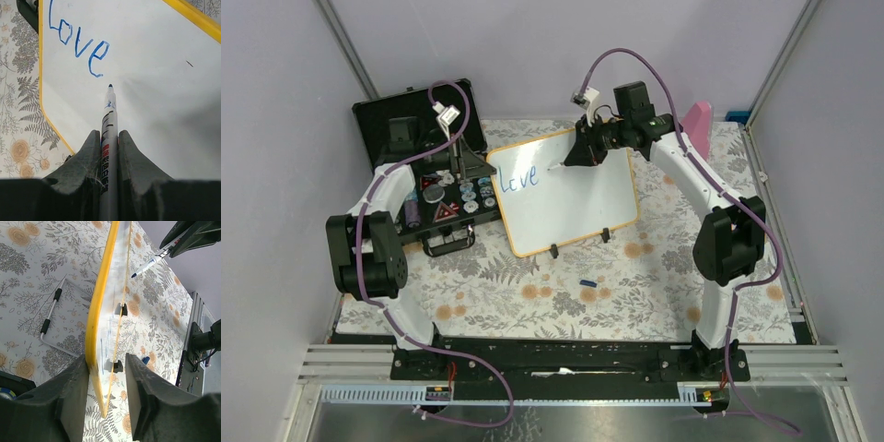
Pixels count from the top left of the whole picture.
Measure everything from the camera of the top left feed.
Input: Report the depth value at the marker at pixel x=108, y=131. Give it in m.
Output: 0.139 m
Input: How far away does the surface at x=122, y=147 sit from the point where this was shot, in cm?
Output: 11.2 cm
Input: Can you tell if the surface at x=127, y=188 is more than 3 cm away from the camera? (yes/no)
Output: Yes
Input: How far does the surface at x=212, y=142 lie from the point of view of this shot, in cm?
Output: 15.7 cm
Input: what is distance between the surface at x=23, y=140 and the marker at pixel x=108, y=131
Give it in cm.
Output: 33.9 cm
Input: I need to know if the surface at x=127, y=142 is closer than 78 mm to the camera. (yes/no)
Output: No
